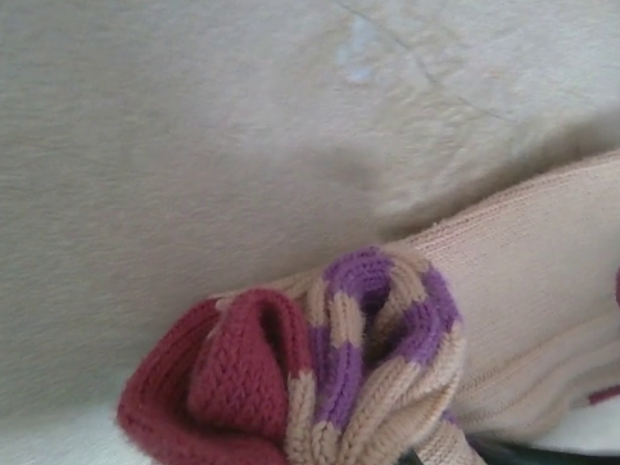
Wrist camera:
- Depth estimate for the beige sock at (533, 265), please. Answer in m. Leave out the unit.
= 0.123
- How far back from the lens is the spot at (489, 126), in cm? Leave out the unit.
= 10.8
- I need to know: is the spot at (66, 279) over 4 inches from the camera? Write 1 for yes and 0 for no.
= 0
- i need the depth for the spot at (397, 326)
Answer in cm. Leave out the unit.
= 8.3
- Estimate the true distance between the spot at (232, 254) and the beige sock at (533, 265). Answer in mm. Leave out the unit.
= 76
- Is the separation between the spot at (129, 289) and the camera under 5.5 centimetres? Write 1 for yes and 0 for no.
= 0
